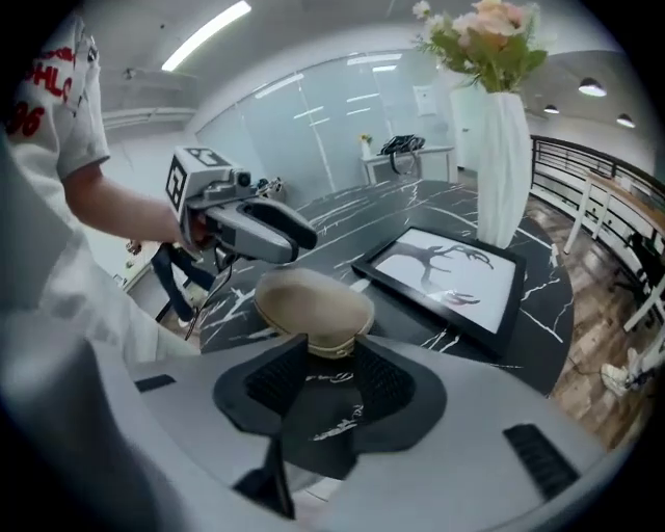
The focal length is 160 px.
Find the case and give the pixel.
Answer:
(311,302)

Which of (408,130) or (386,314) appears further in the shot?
(408,130)

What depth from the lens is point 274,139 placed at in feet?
6.969

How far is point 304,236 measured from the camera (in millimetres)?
187

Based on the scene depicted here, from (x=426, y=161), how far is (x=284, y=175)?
221.8cm

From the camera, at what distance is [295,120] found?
75.78 inches

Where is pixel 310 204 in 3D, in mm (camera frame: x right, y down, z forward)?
(-96, -245, 655)

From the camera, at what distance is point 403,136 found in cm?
137.7

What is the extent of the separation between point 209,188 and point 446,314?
0.925 ft

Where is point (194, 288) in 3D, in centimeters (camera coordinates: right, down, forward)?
(-210.9, 43.0, 192.8)

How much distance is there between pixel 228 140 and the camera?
2.110 m

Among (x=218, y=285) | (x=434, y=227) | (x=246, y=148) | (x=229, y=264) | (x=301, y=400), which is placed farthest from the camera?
(x=246, y=148)

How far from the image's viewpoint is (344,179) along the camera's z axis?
96.54 inches

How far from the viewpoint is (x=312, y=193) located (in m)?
2.660

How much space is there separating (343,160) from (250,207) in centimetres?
262.1

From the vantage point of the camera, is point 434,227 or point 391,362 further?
point 434,227

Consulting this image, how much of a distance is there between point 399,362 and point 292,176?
295.9 centimetres

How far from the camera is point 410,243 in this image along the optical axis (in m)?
0.233
